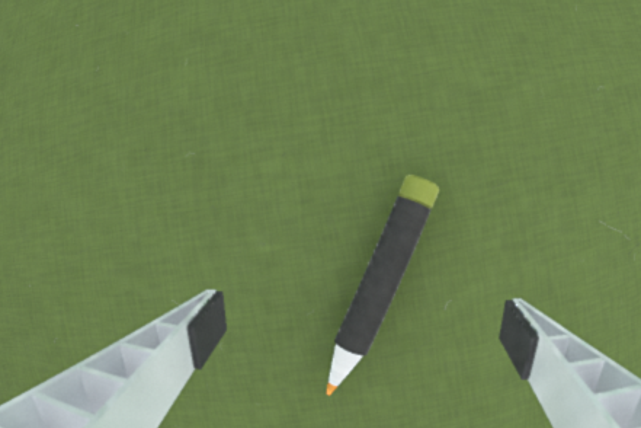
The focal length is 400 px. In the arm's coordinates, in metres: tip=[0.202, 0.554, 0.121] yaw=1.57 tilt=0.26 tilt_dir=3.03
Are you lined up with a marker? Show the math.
Marker: at (383, 275)
Going straight down, the gripper lands at: (361, 299)
Gap right in the picture ~ 0.008 m
Gap up in the picture ~ 0.010 m
Picture right, in the arm's axes = (cos(yaw), sin(yaw)) = (cos(1.57), sin(1.57)) = (0.001, 1.000)
Picture up, in the arm's axes = (-sin(yaw), cos(yaw)) = (-1.000, 0.001)
Move = gap right * picture right + gap up * picture up = 0.008 * (0.001, 1.000) + 0.010 * (-1.000, 0.001) = (-0.010, 0.008) m
New position = tip + move = (0.202, 0.554) + (-0.010, 0.008) = (0.192, 0.562) m
Distance to move = sqrt((-0.010)**2 + 0.008**2) = 0.013 m
Lined up (within 0.02 m)? 0.013 < 0.02, so yes
